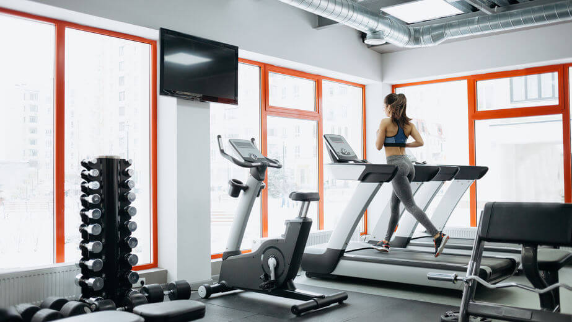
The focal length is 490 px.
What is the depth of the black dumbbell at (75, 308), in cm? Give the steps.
Edges: (60, 311), (88, 305)
Real span ~ 19.7 cm
Span in pixels = sqrt((88 - 60)**2 + (311 - 305)**2) = 29 px
Depth = focal length * real span / span in pixels = 490 * 19.7 / 29 = 332.9 cm
